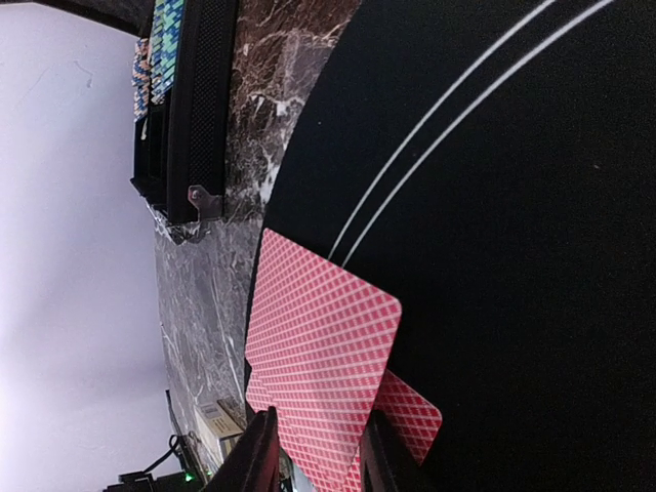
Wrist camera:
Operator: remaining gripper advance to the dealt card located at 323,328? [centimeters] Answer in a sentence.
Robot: Moving straight along its axis, the tool tip reaches the level of the dealt card located at 323,328 after 2.3 cm.
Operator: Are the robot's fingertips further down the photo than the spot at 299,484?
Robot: No.
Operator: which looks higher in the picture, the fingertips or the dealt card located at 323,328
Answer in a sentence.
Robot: The dealt card located at 323,328 is higher in the picture.
